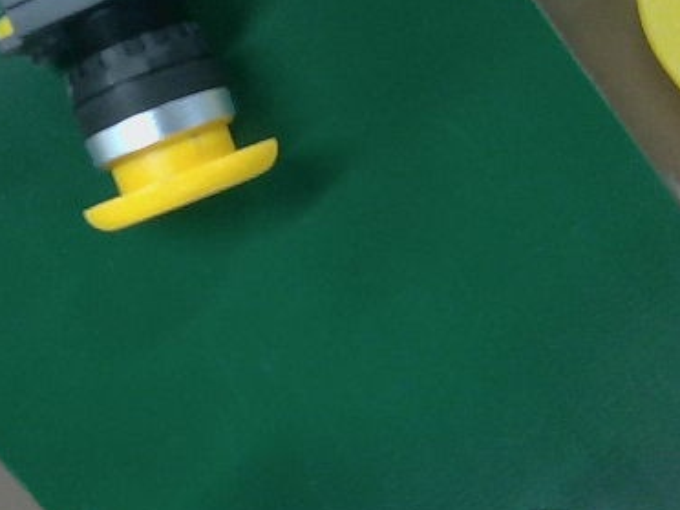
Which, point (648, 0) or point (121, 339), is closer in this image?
point (121, 339)

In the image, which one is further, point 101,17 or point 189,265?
point 189,265

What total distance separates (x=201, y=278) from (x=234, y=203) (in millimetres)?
18

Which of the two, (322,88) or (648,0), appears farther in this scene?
(648,0)

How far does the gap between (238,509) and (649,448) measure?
93 mm

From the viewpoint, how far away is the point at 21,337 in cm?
17.6

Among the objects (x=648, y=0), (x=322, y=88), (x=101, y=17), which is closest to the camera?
(x=101, y=17)

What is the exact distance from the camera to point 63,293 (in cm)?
17.6

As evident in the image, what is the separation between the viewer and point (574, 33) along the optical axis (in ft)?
0.81

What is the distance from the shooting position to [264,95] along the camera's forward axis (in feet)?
0.57

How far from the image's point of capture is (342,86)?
17.6cm

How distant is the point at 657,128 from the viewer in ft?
0.83

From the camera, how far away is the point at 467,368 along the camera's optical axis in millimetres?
190

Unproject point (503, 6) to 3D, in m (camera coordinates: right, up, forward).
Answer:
(0.033, 0.051, 0.177)

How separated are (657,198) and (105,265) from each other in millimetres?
118

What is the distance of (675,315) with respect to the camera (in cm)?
19.3

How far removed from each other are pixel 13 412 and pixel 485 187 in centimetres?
11.2

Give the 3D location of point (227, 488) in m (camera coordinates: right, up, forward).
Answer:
(-0.025, -0.052, 0.188)

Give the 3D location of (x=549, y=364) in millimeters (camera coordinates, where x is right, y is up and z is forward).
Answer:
(45, -24, 192)

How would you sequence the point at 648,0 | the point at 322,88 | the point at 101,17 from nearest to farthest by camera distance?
the point at 101,17 < the point at 322,88 < the point at 648,0

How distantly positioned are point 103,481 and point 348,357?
6.1cm

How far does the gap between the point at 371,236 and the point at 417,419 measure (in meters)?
0.04

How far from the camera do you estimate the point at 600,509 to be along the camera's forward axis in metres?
0.20
